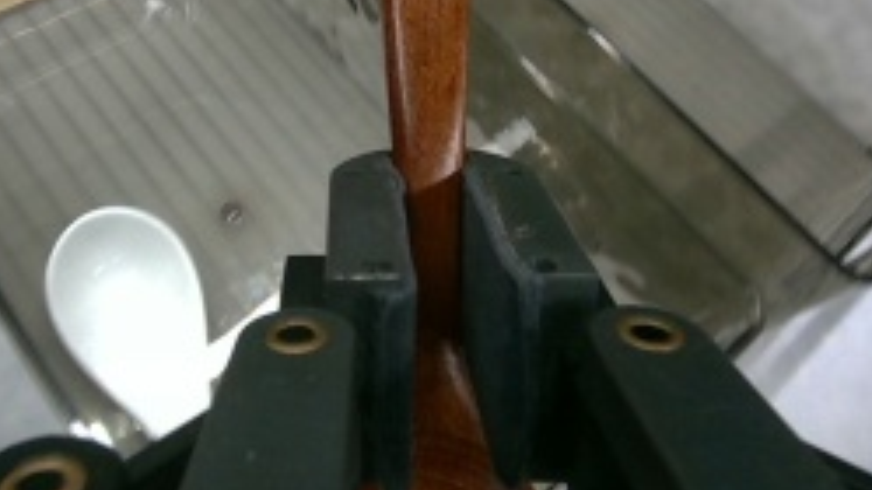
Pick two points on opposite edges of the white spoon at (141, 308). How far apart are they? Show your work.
Actual span ≈ 4.5 cm
Edge pixels: (95, 377), (184, 247)
Span in pixels = sqrt((184 - 95)^2 + (377 - 247)^2) = 158 px
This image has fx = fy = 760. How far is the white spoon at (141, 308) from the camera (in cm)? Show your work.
Depth = focal length * actual span / span in pixels = 760 * 4.5 / 158 = 21.6 cm
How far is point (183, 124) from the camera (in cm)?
27.9
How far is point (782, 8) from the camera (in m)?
0.338
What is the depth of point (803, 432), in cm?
26.5
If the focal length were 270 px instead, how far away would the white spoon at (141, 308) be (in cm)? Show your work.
Depth = focal length * actual span / span in pixels = 270 * 4.5 / 158 = 7.7 cm
